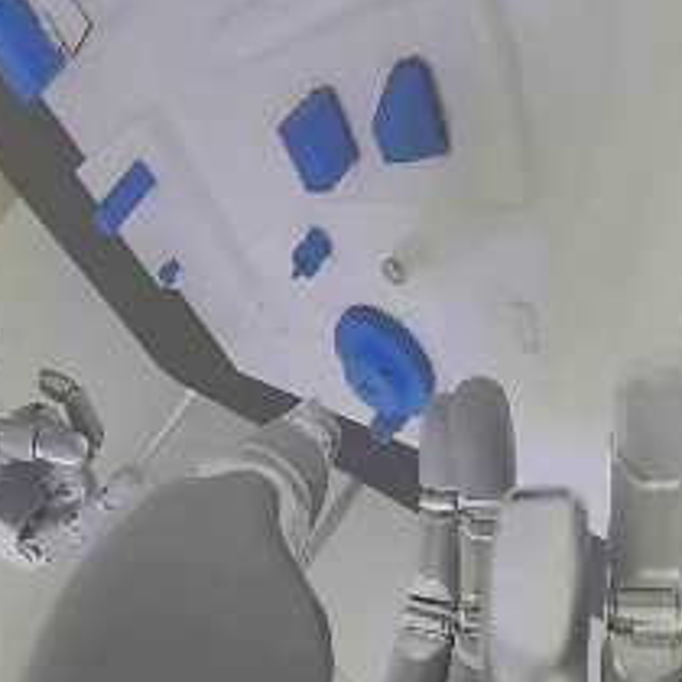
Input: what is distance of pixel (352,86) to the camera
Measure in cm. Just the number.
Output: 13.7
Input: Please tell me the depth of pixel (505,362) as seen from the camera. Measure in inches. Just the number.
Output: 7.2
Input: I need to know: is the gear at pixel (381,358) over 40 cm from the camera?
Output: no
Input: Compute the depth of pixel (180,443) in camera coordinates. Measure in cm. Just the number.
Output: 146.3
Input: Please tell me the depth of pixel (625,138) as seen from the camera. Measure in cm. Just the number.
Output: 9.9
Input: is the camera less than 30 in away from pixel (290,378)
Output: yes
